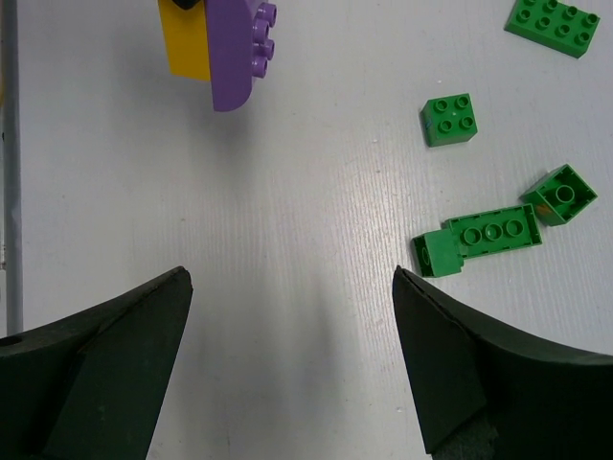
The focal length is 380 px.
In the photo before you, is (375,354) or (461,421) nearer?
(461,421)

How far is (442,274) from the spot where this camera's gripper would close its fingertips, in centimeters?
14.5

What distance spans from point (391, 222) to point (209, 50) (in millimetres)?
184

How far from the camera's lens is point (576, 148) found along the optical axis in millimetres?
293

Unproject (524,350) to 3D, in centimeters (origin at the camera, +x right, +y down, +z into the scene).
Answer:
(4.2, 2.2, 7.3)

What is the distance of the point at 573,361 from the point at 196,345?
0.879 feet

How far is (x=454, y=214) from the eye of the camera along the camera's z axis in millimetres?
291

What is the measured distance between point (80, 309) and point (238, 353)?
13.1 cm

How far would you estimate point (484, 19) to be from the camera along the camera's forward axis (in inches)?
12.10

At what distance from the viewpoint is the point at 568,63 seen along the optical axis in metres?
0.30

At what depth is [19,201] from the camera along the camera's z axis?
305mm

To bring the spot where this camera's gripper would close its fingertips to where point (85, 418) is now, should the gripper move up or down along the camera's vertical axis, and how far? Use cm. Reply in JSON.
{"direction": "down", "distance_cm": 2.3}

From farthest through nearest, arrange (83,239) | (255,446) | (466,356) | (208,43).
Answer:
(83,239)
(255,446)
(208,43)
(466,356)

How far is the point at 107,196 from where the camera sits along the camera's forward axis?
30.2 cm

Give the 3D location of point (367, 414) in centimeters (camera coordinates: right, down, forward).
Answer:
(4.5, 13.3, 27.7)

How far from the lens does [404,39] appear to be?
1.011 ft

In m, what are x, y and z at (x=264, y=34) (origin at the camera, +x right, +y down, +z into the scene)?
(-0.017, -0.083, 0.154)

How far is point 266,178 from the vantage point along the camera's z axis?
299 millimetres

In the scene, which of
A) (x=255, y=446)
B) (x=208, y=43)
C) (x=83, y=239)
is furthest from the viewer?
(x=83, y=239)

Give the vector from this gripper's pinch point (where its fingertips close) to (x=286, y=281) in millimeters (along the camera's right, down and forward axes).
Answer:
(-9, 18, 140)

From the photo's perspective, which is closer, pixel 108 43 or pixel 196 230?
pixel 196 230

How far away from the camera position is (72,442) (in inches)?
3.04

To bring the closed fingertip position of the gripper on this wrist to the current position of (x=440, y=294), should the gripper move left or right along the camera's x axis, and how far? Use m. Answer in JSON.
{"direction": "right", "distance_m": 0.047}

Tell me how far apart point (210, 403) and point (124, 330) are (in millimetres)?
213

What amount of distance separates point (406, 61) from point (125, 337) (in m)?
0.30

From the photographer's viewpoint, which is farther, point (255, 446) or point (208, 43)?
point (255, 446)

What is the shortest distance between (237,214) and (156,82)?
13.2 cm
